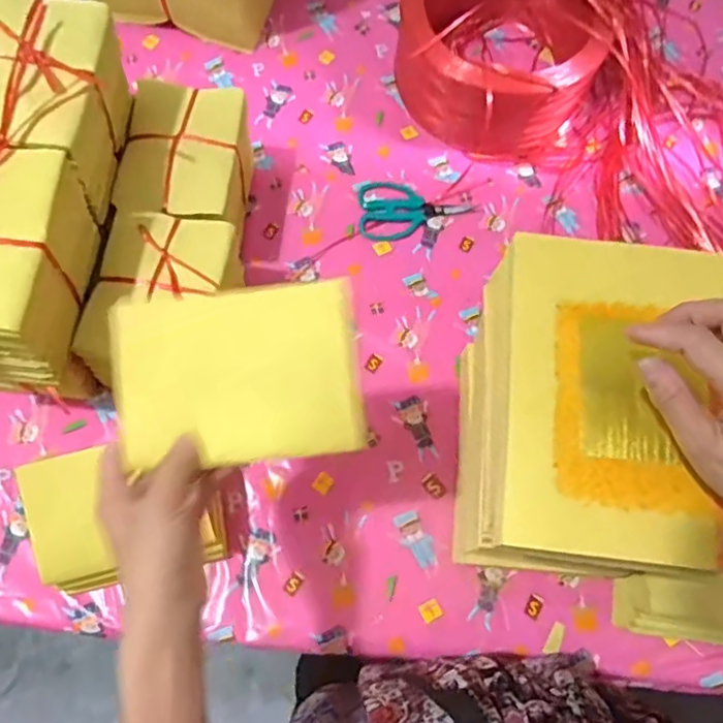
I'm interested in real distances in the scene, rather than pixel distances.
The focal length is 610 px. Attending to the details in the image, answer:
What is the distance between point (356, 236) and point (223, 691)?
3.246ft

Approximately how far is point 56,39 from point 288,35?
424mm

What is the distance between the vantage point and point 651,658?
1.993ft

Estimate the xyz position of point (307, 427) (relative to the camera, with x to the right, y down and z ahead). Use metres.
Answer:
(-0.037, 0.044, 0.408)

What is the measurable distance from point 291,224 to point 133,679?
0.561 meters

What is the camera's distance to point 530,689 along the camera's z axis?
0.454m

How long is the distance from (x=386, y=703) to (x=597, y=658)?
255 millimetres

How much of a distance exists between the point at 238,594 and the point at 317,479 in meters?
0.141

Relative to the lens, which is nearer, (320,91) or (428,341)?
(428,341)

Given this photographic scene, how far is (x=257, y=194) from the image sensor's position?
78.3cm

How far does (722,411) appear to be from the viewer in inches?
13.42

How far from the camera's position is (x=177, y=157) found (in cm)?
64.7

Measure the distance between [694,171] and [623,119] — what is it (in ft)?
0.410

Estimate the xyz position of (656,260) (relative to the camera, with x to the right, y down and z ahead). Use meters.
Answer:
(0.226, -0.077, 0.464)

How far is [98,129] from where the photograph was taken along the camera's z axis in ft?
1.900

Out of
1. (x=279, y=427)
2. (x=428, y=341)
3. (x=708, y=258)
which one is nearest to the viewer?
(x=279, y=427)

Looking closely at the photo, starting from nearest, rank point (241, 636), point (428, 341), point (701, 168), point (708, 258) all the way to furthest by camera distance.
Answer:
point (708, 258) < point (241, 636) < point (428, 341) < point (701, 168)

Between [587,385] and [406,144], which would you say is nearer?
[587,385]

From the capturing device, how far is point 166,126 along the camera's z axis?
0.654 meters

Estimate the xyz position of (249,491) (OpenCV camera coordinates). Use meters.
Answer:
(-0.121, 0.140, 0.654)

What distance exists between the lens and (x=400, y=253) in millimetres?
761

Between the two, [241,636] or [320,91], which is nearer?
[241,636]

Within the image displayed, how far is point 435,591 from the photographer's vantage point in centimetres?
62.9
